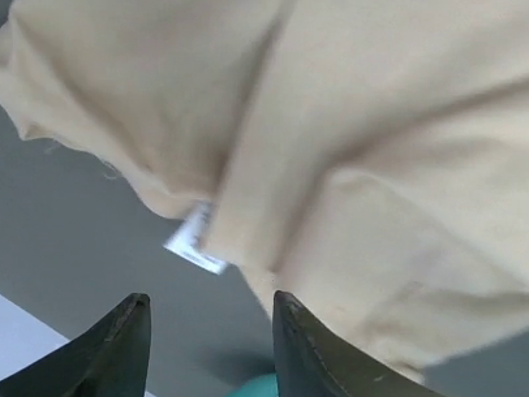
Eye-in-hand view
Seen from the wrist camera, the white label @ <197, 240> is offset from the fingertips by 0.2 in to the left.
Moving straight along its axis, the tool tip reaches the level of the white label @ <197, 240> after 2.7 in.
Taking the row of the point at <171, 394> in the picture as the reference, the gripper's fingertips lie above it.
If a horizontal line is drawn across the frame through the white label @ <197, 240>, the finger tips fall below it.
